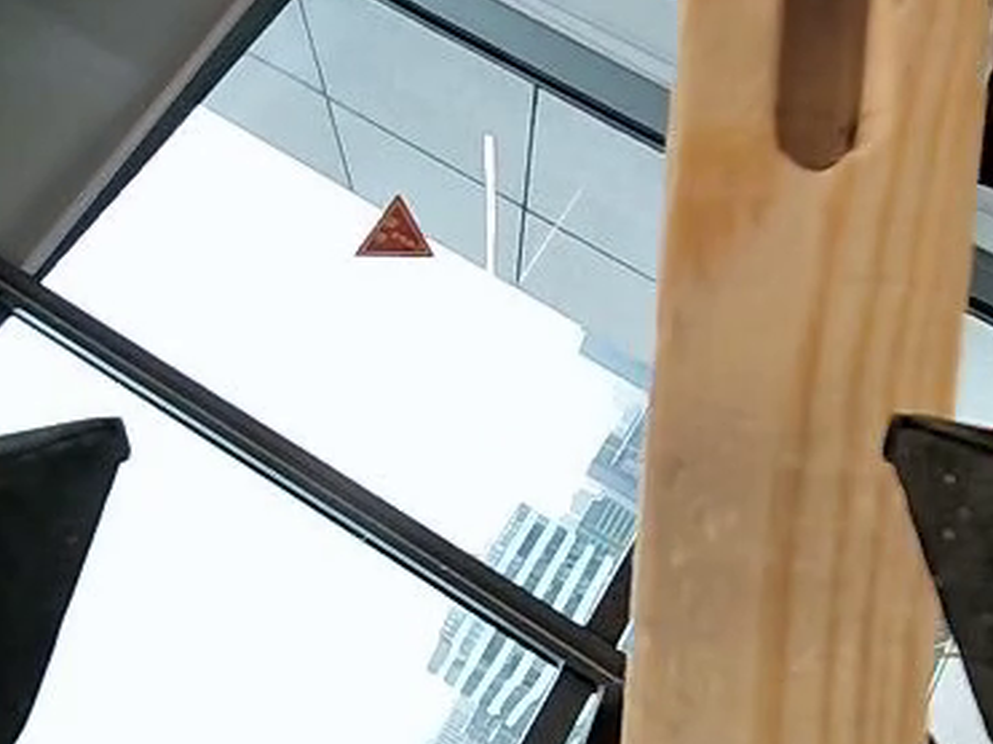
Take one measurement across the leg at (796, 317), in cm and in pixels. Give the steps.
True span: about 3.6 cm
Endpoints: (659, 307), (960, 331)
Span in pixels = sqrt((960 - 659)^2 + (331 - 307)^2) = 302 px
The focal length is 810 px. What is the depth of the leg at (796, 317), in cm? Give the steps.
Depth = focal length * true span / span in pixels = 810 * 3.6 / 302 = 9.7 cm
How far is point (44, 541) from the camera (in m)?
0.076
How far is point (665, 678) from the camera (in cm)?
10.5
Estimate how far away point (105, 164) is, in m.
1.690
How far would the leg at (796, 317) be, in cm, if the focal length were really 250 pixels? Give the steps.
Depth = focal length * true span / span in pixels = 250 * 3.6 / 302 = 3.0 cm
